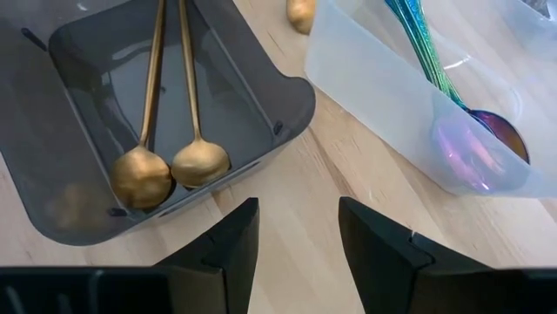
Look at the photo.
<question>Which way — left or right — should the gripper slide to avoid the gold spoon at (202,161)?</question>
<answer>Right.</answer>
<question>Relative to the slim iridescent teal utensil at (428,61), where is the gold spoon at (202,161) along the camera's left/right, up/down and forward/back axes?</question>
<answer>Left: 17.1 cm, down: 8.0 cm, back: 4.0 cm.</answer>
